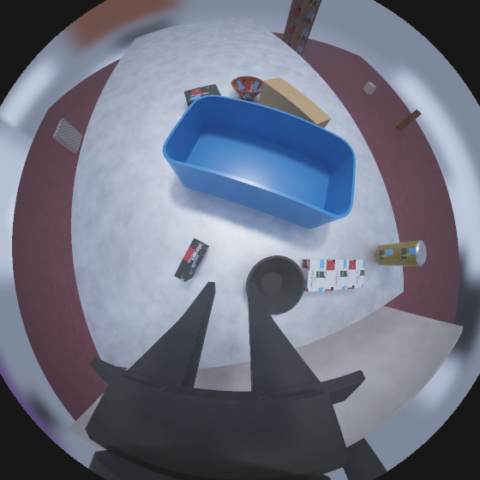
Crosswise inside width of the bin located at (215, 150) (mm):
161 mm
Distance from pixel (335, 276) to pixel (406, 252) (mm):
172 mm
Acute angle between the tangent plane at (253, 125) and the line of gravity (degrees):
0°
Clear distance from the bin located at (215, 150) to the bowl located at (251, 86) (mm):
113 mm
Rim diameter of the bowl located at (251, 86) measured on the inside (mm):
84 mm
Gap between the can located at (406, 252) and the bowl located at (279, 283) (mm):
225 mm
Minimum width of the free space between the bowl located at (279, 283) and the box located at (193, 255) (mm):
85 mm
